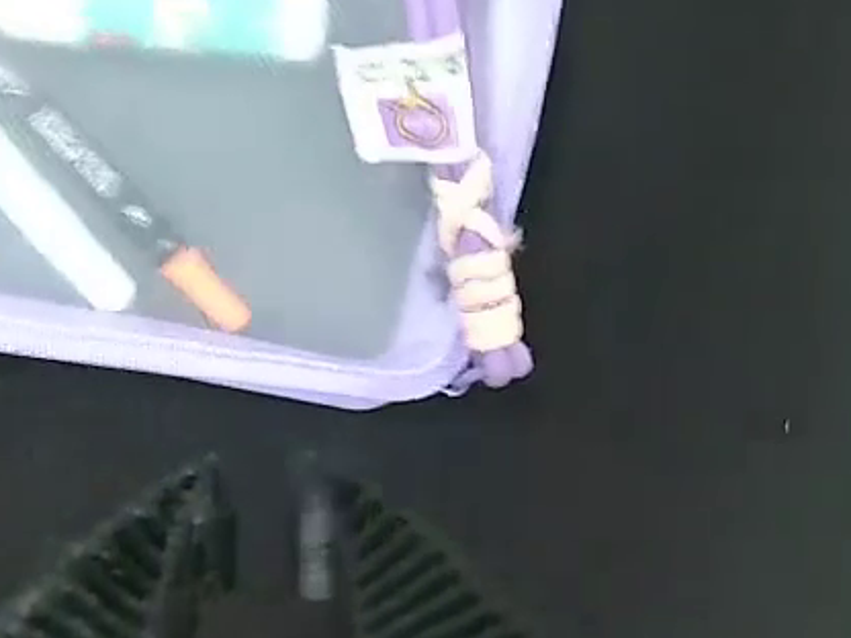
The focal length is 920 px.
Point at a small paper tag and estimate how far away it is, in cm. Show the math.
Location: (406, 90)
Edge pixels: (400, 43), (412, 161)
Span in the image = √((412 - 400)² + (161 - 43)²) = 119 px
Actual span ≈ 2.8 cm
Depth = focal length × actual span / span in the image = 920 × 2.8 / 119 = 21.6 cm
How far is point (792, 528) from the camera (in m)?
0.30
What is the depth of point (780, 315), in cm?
28.7
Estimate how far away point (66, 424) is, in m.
0.25
